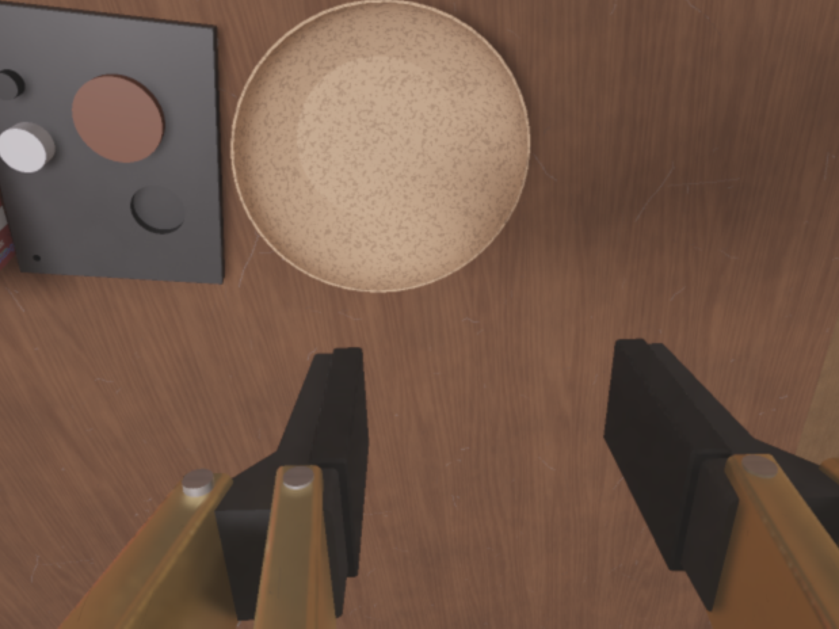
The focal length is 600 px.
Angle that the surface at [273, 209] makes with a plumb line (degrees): 37
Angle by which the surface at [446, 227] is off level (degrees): 44
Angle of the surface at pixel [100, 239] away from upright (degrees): 90
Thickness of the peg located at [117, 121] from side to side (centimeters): 4
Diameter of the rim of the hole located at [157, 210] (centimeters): 3
